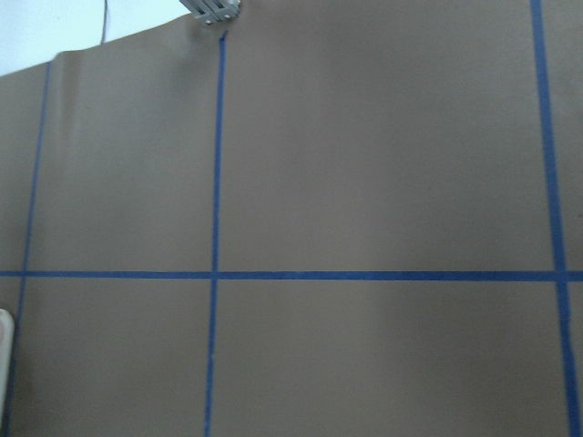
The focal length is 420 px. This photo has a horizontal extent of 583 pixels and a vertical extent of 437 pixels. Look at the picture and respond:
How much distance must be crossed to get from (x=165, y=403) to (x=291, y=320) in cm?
23.6

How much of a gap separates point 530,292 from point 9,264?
0.912 metres

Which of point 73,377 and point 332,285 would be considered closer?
point 332,285

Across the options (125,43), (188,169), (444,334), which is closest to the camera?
(444,334)

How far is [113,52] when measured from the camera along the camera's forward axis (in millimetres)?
790

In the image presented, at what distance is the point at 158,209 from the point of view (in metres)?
0.667

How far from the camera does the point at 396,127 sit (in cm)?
49.9

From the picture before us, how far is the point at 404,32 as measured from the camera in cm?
51.5

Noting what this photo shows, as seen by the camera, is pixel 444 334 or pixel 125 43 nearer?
pixel 444 334

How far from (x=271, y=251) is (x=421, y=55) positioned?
303 mm

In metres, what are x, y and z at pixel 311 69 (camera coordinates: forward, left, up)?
(0.571, -0.025, 0.200)

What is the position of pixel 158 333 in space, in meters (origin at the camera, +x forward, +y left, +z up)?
(0.624, 0.199, -0.173)

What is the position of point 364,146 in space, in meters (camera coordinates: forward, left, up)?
(0.515, -0.088, 0.087)

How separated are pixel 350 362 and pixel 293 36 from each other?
0.440 m

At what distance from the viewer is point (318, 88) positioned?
56.1 cm

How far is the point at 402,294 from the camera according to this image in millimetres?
463

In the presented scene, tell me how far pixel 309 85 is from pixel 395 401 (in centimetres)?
40.3

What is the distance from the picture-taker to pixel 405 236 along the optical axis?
472 millimetres

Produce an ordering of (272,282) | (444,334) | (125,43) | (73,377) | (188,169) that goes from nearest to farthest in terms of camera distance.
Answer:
1. (444,334)
2. (272,282)
3. (188,169)
4. (73,377)
5. (125,43)

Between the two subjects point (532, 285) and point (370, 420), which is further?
point (370, 420)

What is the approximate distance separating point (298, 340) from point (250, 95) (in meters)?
0.351

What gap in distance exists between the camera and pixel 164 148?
0.683 metres

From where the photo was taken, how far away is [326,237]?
1.702 ft
